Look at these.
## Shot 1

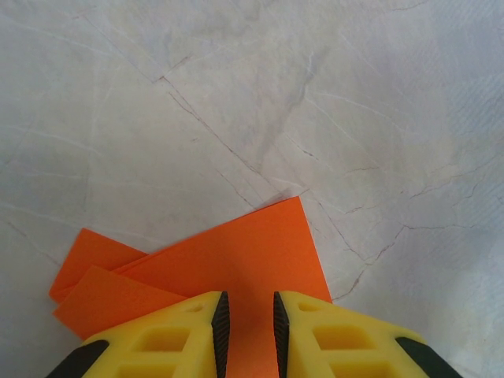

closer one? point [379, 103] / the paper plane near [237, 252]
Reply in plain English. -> Pretty sure it's the paper plane near [237, 252].
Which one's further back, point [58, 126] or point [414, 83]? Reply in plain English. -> It would be point [414, 83].
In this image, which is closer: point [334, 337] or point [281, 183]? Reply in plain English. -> That's point [334, 337].
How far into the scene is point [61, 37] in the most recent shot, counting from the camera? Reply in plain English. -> Point [61, 37] in the most recent shot sits about 7.3 cm away.
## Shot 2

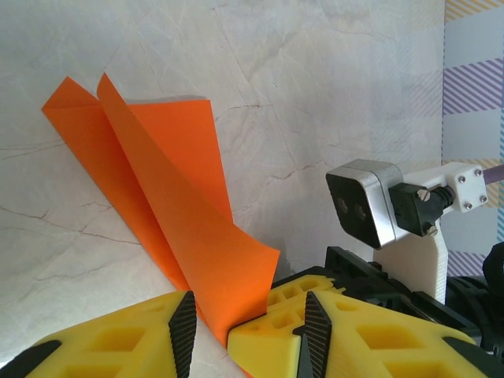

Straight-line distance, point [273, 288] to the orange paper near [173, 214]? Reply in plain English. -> About 8.8 cm, straight-line.
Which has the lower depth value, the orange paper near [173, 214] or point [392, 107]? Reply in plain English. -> Pretty sure it's the orange paper near [173, 214].
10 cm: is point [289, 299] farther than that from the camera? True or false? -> true
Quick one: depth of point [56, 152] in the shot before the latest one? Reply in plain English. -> I'd say 7.2 cm.
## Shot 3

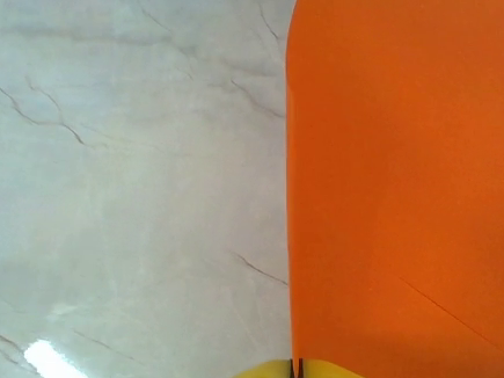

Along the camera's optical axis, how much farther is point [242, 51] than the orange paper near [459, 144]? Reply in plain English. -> Just about 3.2 cm.
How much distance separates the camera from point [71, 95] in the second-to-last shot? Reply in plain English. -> It's about 11.6 cm away.
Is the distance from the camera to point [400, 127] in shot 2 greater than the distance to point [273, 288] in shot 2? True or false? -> true
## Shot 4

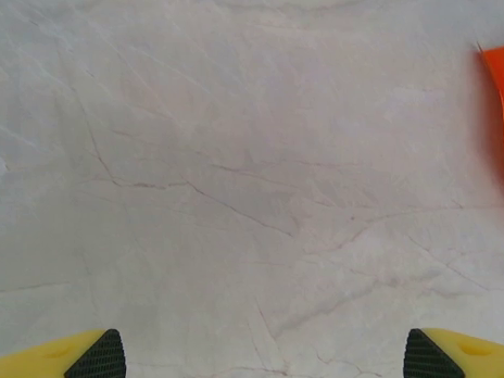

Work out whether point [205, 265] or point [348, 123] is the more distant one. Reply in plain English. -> I think point [348, 123].
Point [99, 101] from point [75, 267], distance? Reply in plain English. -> That's roughly 8.4 cm.
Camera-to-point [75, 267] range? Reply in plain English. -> Somewhere near 19.1 cm.
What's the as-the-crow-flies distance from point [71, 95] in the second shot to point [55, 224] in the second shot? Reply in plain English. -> roughly 4.9 cm
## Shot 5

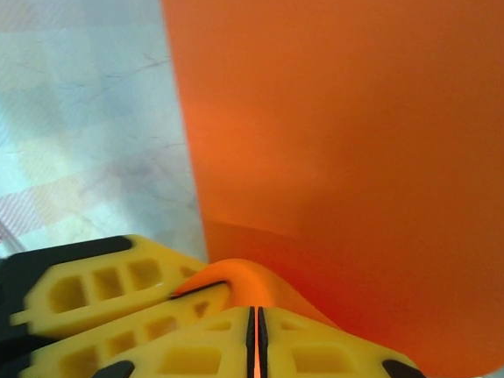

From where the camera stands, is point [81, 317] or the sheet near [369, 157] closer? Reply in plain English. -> That's the sheet near [369, 157].
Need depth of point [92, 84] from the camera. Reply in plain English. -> Estimated at 15.3 cm.
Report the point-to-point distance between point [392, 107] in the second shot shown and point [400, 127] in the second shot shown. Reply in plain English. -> Approximately 3.6 cm.
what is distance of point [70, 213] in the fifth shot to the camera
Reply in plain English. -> 25.1 cm, roughly.
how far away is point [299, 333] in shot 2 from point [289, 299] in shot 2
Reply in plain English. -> My estimate is 2.7 cm.
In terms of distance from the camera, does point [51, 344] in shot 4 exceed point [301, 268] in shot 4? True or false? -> false
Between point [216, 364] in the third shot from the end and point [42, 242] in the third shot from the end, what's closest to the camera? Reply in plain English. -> Point [216, 364] in the third shot from the end is nearer the lens.
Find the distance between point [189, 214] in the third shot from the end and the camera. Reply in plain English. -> Approximately 14.5 cm.
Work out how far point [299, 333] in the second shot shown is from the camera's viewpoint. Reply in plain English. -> About 14.3 cm from the camera.
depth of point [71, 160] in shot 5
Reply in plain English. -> It's about 20.9 cm away.
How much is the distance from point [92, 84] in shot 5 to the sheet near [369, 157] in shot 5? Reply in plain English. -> Just about 13.1 cm.
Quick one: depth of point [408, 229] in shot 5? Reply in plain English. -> I'd estimate 7.4 cm.
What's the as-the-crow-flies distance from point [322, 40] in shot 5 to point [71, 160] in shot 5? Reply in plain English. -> I get 18.5 cm.
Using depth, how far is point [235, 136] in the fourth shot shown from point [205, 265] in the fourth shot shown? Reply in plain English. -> About 7.1 cm, straight-line.
